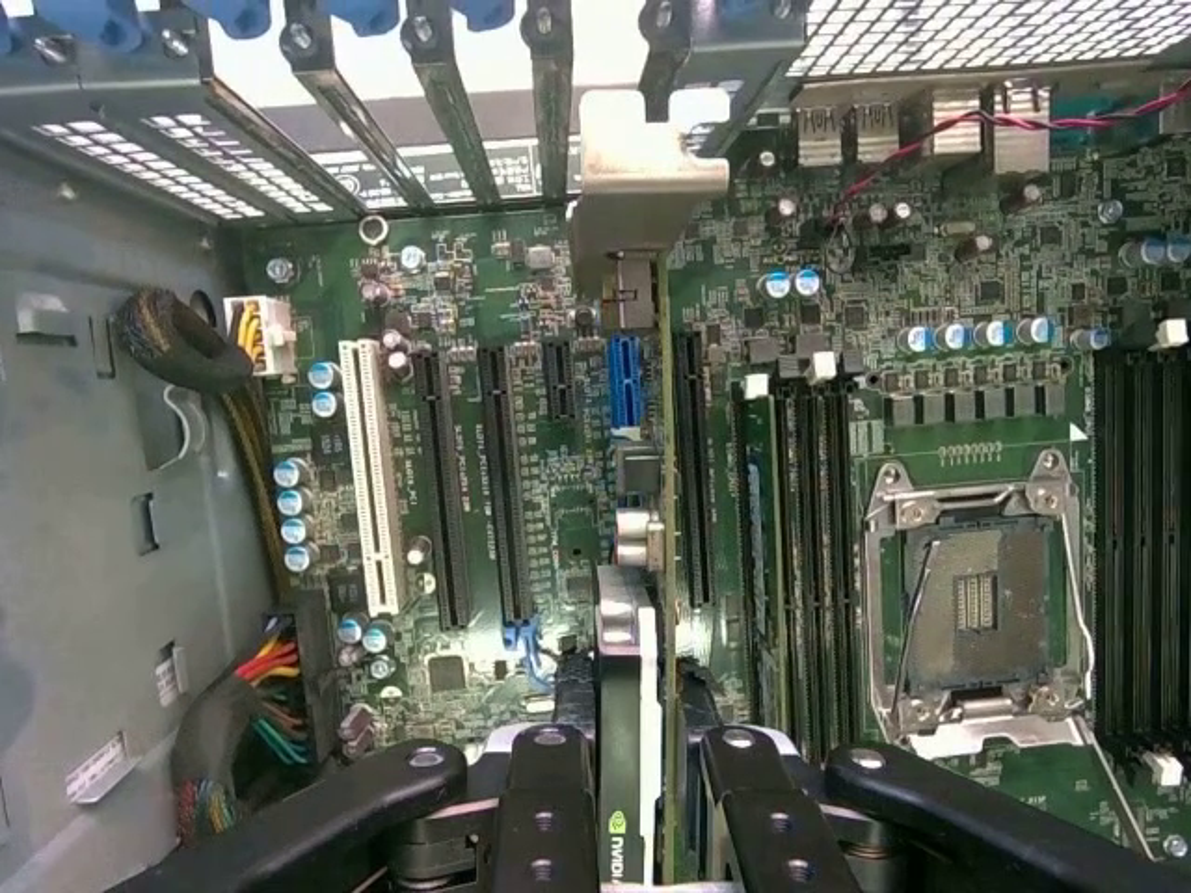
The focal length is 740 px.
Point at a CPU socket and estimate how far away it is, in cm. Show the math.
Location: (968, 596)
Edges: (968, 486), (986, 736)
Size in the image = sqrt((986 - 968)^2 + (736 - 486)^2) = 251 px
Physical size ≈ 8.6 cm
Depth = focal length * physical size / size in the image = 740 * 8.6 / 251 = 25.4 cm
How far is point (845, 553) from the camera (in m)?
0.24
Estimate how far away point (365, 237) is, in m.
0.23
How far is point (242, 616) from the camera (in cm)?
22.2
